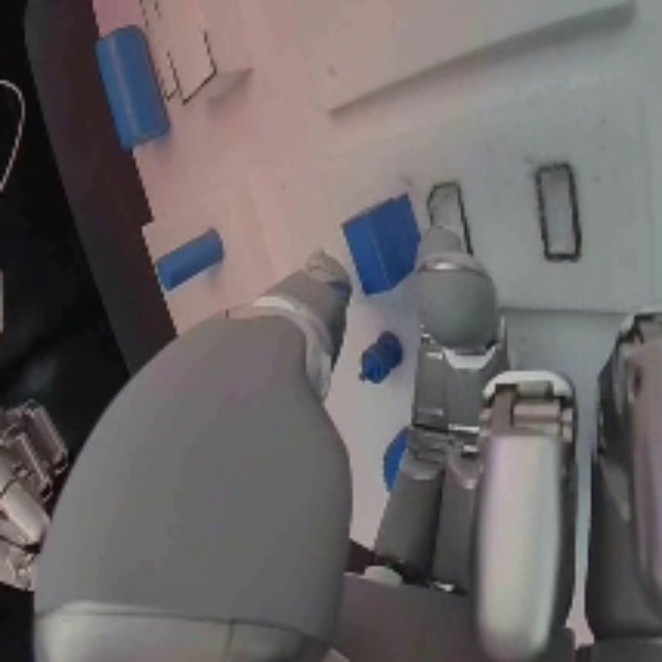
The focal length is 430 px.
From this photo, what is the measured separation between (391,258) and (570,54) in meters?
0.074

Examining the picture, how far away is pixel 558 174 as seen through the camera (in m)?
0.104

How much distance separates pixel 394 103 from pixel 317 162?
0.045 m

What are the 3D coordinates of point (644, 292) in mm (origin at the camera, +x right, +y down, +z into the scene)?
(89, -9, 99)

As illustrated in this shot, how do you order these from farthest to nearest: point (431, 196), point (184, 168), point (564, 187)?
1. point (184, 168)
2. point (431, 196)
3. point (564, 187)

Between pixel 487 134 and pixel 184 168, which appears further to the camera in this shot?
pixel 184 168

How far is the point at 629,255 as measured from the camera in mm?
98

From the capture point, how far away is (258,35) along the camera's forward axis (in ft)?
0.554

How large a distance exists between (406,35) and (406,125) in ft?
0.085

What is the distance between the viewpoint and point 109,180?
1.190ft

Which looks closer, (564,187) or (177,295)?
(564,187)

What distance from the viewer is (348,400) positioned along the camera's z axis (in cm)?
22.3

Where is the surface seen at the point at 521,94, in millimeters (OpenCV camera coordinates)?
(54, -55, 107)

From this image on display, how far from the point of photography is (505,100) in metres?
0.110

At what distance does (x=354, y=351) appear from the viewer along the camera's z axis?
0.670ft

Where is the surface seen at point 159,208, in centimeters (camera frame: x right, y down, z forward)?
(-12.6, -7.1, 28.9)

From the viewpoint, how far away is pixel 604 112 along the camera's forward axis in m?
0.090

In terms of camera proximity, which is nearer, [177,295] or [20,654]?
[177,295]

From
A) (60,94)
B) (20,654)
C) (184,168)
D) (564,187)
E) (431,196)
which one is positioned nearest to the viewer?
(564,187)

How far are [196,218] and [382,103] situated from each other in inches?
5.41

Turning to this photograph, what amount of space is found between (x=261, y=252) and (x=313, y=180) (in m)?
0.051

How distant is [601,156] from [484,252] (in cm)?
4.5

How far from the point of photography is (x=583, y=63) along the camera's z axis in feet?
0.305
